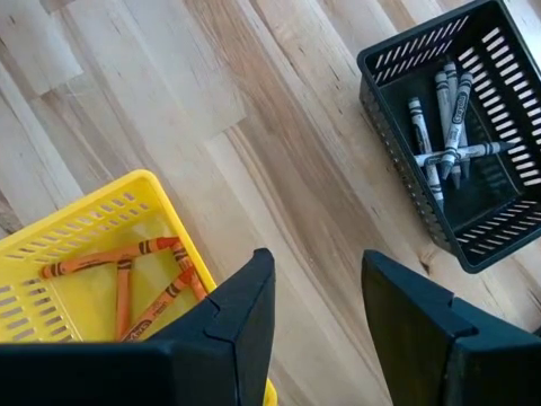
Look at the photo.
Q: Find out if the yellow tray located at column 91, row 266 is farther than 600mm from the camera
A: No.
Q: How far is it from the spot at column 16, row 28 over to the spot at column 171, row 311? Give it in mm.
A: 227mm.
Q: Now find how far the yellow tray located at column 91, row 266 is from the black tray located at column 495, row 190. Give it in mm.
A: 300mm.
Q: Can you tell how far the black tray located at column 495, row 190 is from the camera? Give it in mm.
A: 274mm.
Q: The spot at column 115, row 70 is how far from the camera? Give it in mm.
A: 268mm.
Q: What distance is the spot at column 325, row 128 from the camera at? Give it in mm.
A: 274mm.
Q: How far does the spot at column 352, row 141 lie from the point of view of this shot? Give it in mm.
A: 275mm.
